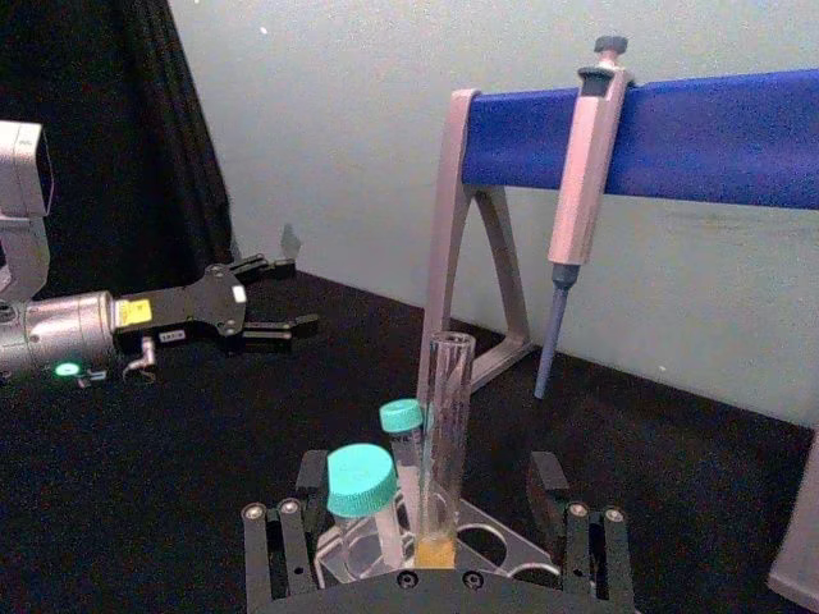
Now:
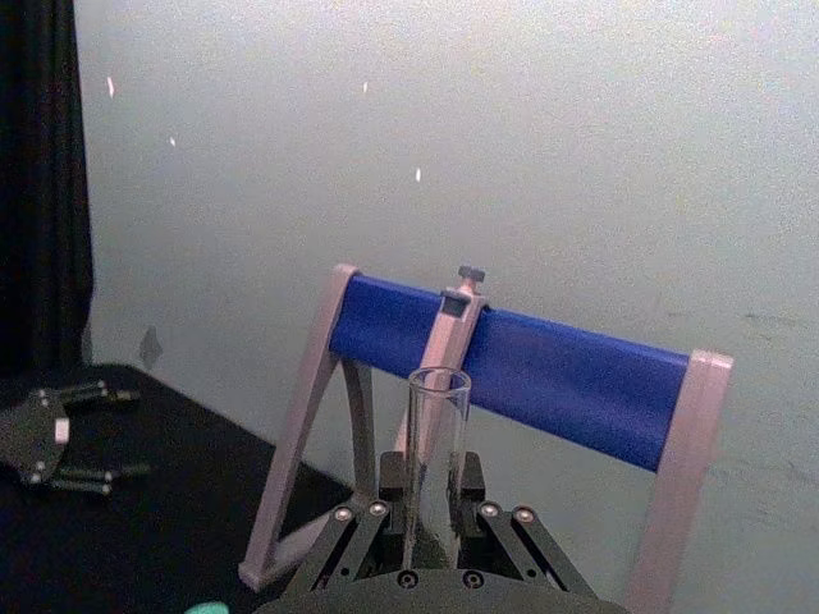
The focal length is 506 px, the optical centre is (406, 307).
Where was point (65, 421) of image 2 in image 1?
[240, 287]
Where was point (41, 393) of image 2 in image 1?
[215, 268]
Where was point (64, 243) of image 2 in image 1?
[197, 162]
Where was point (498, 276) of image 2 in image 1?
[640, 65]
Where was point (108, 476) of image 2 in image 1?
[286, 326]
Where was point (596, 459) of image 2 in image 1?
[785, 251]
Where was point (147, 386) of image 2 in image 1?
[298, 273]
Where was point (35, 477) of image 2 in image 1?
[229, 330]
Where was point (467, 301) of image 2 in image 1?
[610, 75]
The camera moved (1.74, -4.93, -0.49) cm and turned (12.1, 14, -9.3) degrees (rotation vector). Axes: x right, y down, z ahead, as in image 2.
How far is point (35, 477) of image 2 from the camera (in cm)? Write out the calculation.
Match in image 1: (229, 330)
Lens distortion: small
With the camera's turn undone = (229, 330) rotated by (-12.1, -14, 9.3) degrees = (55, 405)
Shift in y = 405 − 477 = -72 px
Pixels from centre = 405 − 307 = 98 px
Depth = (focal length × move down − pixels from centre × move ahead) / shift = (506 × (-4.93) − 98 × (-0.49)) / (-72) = (-2494.58 − (-48.02)) / (-72) = -2446.56 / (-72) = 34.0 cm
